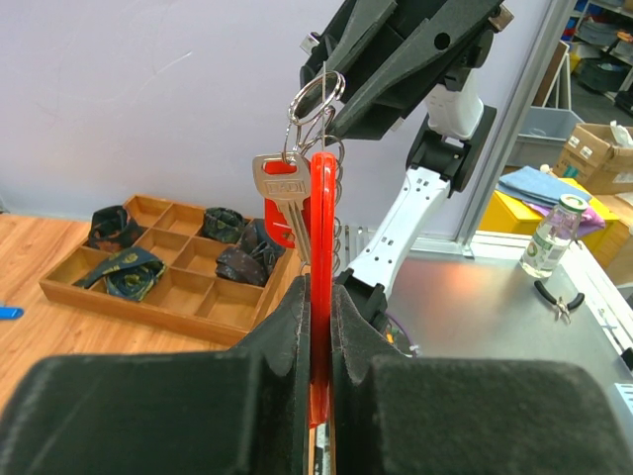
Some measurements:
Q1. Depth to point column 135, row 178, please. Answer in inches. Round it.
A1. 31 in

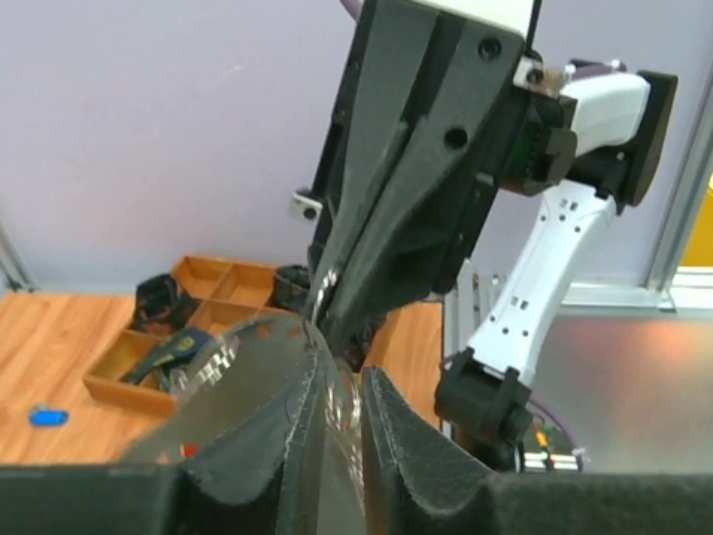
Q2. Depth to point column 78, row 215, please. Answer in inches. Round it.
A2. 35 in

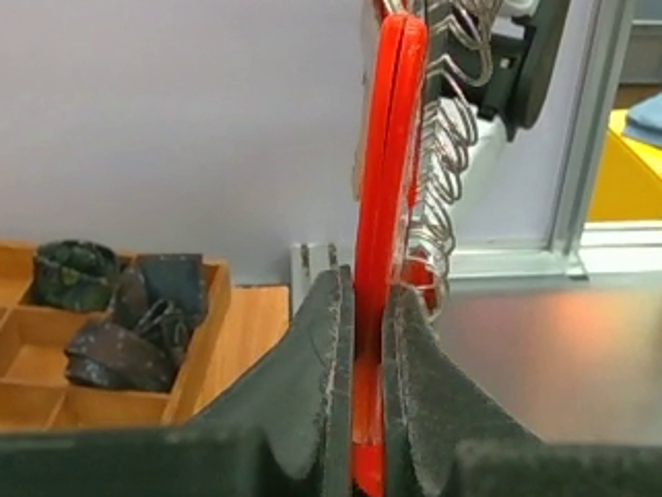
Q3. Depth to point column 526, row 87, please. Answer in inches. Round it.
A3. 22 in

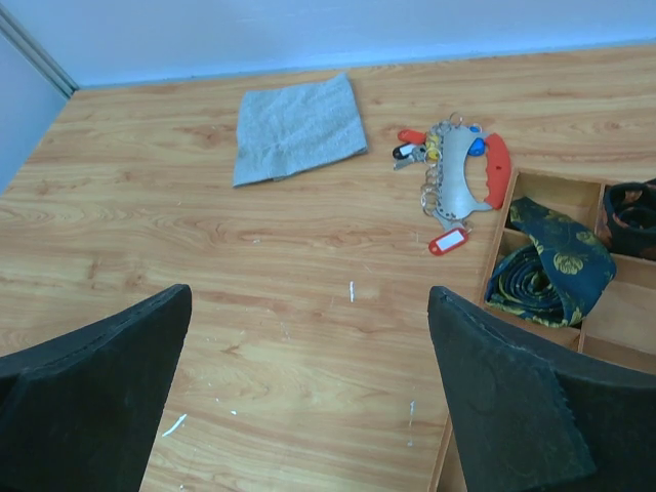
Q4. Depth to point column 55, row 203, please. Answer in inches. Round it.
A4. 28 in

